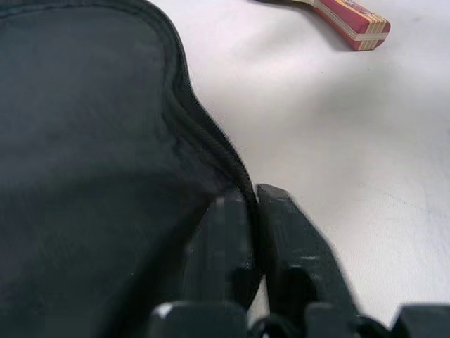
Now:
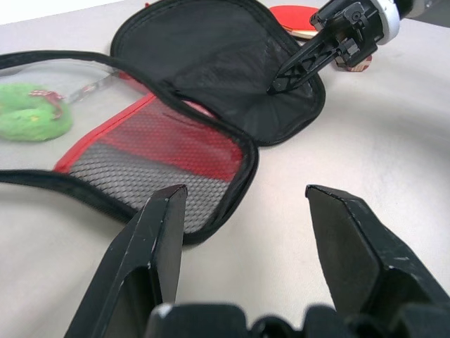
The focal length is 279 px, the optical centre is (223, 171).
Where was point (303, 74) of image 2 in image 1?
moved
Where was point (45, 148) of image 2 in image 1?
out of view
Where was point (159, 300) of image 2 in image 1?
on the gripper
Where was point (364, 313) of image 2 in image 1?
on the gripper
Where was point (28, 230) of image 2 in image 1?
out of view
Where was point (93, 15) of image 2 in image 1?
out of view
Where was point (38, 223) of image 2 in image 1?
out of view
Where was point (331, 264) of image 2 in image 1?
on the gripper
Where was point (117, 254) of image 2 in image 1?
on the gripper
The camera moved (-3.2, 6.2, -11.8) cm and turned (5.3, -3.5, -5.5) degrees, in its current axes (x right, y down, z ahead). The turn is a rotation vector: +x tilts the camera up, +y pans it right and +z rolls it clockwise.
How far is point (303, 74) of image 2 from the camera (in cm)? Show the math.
In image 1: it moved, so can't triangulate
Depth ≈ 27.9 cm
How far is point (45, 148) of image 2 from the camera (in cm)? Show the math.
In image 1: out of view, so can't triangulate
Depth ≈ 21.3 cm
